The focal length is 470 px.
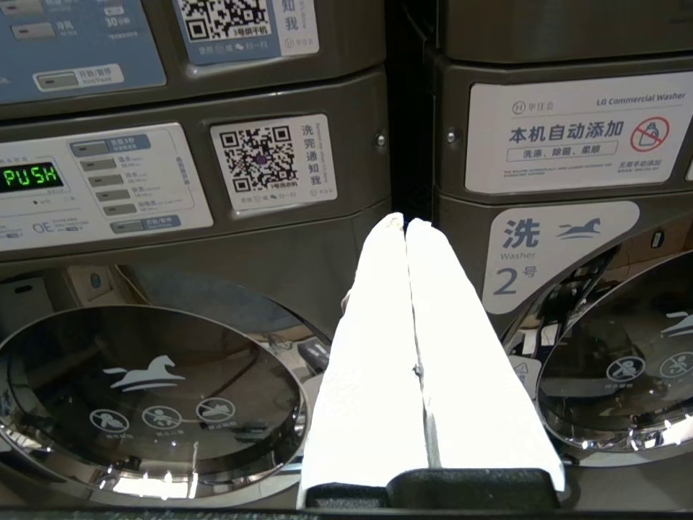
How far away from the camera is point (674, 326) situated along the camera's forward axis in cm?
60.4

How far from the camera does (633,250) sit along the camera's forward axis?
50.7cm

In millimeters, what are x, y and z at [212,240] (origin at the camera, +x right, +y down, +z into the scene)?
(-131, -19, 468)

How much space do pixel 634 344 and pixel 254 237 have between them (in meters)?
0.522

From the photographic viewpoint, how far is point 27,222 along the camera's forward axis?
1.427ft

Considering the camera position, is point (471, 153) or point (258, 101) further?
point (471, 153)

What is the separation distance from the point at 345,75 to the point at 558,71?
17.3cm

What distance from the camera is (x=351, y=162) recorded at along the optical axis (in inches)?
17.25

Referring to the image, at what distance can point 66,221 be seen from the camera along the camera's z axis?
0.437m

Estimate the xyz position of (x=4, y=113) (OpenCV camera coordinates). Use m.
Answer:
(-0.265, -0.114, 0.372)

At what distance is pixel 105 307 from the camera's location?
0.535m

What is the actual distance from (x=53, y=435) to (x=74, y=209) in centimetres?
44.0

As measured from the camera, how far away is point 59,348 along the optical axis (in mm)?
585

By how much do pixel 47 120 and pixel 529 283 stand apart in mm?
487

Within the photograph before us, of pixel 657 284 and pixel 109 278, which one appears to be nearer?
pixel 109 278

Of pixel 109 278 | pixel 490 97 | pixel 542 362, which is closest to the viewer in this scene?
pixel 490 97

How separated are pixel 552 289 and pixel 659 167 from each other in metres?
0.169

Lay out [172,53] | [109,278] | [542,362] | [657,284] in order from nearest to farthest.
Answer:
[172,53]
[109,278]
[657,284]
[542,362]

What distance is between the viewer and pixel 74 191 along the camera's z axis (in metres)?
0.419

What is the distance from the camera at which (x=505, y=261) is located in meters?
0.506

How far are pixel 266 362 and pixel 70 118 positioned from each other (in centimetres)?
35.8

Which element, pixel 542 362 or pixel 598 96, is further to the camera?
pixel 542 362

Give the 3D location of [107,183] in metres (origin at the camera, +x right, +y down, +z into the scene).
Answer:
(-0.208, -0.067, 0.415)
